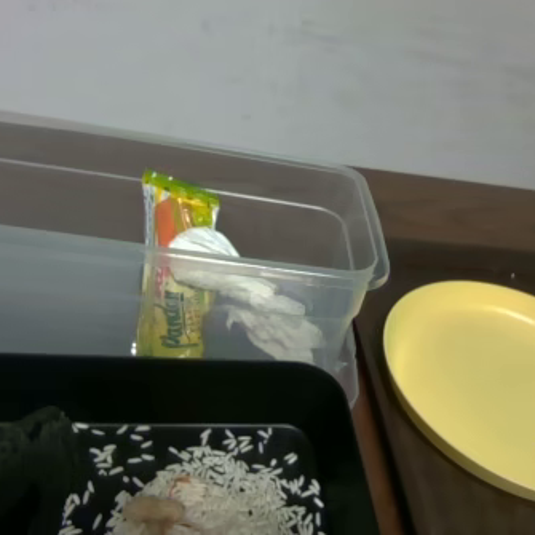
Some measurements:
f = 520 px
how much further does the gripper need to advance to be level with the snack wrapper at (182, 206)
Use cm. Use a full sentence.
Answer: The remaining forward travel before the fingers are even with the snack wrapper at (182, 206) is 24.9 centimetres.
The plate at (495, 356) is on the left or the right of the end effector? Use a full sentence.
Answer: Aligning the TCP with the plate at (495, 356) requires a shift to the right.
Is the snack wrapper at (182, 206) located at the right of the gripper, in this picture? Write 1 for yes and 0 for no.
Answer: 0
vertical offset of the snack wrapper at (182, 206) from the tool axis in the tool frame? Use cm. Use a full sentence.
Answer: In the gripper's frame, the vertical correction needed to align with the snack wrapper at (182, 206) is 5.4 centimetres down.
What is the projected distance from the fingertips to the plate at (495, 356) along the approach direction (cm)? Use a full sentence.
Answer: In the gripper's forward direction, the gap from the tips to the plate at (495, 356) measures 22.6 centimetres.
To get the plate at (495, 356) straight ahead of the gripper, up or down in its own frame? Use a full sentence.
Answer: For pointing at the plate at (495, 356), the required vertical shift in the gripper's frame is down.
